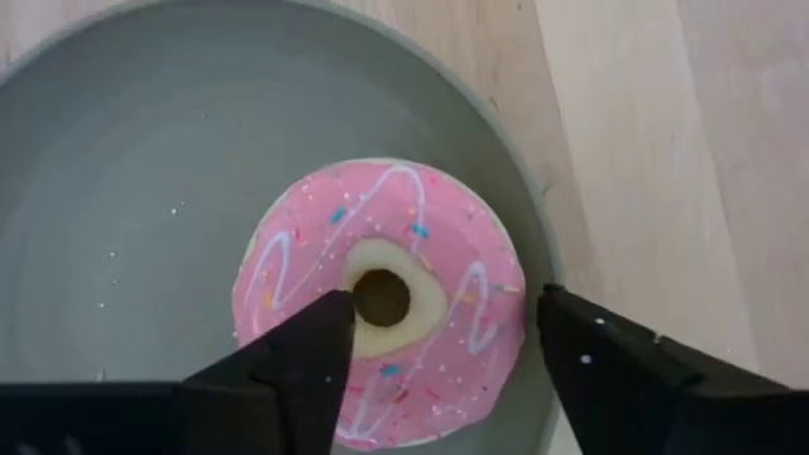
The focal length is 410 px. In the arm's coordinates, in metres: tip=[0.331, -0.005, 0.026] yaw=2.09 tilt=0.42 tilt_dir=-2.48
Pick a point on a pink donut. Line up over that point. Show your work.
Pink donut: pixel (291, 260)
Where the gripper would land: (442, 291)
Error right in the image ≈ -0.049 m
Error up in the image ≈ 0.009 m
Image right, in the arm's axes = (cos(yaw), sin(yaw)) = (cos(2.09), sin(2.09)) = (-0.496, 0.868)
Image up, in the arm's axes = (-sin(yaw), cos(yaw)) = (-0.868, -0.496)
Move = error right × image right + error up × image up = -0.049 × (-0.496, 0.868) + 0.009 × (-0.868, -0.496) = (0.016, -0.047) m
Goal = tip + move = (0.331, -0.005) + (0.016, -0.047) = (0.347, -0.052) m
Length of the move = √(0.016² + (-0.047)²) = 0.050 m
Lined up before moving (within 0.02 m)? 0.050 ≥ 0.02, so no
